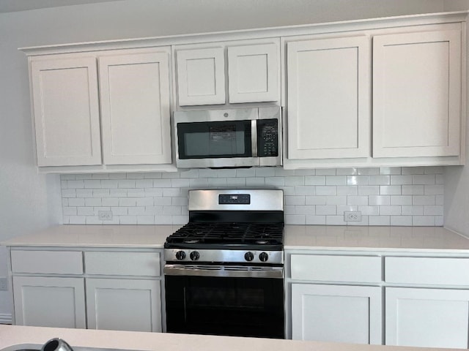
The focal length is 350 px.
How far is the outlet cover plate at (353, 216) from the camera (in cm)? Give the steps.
Opposite edges: (343, 216), (361, 216)
Actual span ≈ 13.9 cm
Apparent span = 361 − 343 = 18 px
Distance from the camera = focal length × actual span ÷ apparent span = 350 × 13.9 ÷ 18 = 270.3 cm
